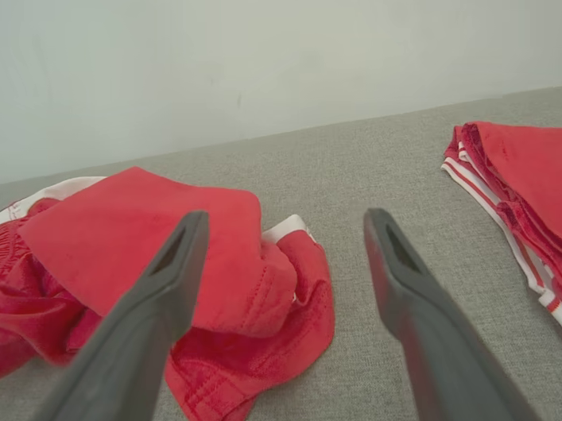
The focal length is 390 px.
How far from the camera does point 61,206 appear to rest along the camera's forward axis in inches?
9.22

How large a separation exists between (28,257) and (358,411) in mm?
221

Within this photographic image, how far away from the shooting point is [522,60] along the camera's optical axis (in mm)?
535

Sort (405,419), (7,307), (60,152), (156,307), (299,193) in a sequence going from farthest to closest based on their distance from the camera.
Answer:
1. (60,152)
2. (299,193)
3. (7,307)
4. (405,419)
5. (156,307)

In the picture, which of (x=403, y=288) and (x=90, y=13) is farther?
(x=90, y=13)

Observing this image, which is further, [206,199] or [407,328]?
[206,199]

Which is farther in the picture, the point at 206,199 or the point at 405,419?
the point at 206,199

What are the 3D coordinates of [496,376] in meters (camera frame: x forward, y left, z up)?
(0.061, -0.035, -0.027)

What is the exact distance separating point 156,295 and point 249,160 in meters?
0.326

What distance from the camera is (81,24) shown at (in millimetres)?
557

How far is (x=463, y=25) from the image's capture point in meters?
0.519

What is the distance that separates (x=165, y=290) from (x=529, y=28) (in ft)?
2.056

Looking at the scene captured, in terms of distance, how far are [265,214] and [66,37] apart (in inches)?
18.46

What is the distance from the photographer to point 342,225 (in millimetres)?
278

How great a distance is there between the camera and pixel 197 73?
0.583 m

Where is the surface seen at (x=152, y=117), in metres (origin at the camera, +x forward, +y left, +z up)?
(0.625, 0.204, 0.147)

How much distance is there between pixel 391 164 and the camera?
333 millimetres

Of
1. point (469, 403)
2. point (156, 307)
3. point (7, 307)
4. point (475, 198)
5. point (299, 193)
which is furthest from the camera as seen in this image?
point (299, 193)

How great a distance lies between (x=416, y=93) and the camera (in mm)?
572

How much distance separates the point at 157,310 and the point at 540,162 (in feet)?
0.881

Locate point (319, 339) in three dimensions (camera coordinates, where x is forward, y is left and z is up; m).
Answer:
(0.204, -0.020, -0.068)

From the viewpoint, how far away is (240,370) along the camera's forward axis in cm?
18.7

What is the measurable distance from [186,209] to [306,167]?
16.0cm
